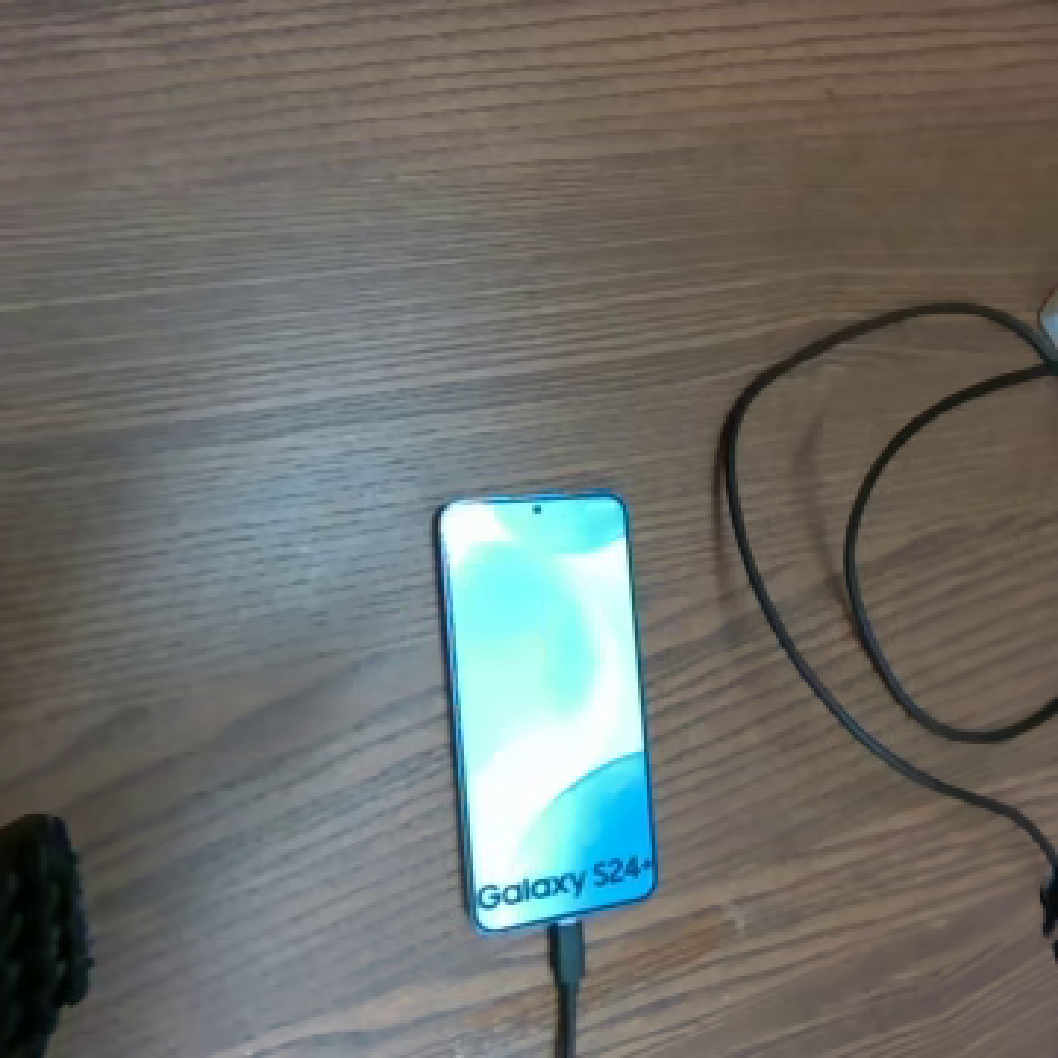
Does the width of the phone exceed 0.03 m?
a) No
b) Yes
b)

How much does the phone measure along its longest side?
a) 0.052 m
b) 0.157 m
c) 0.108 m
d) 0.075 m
b)

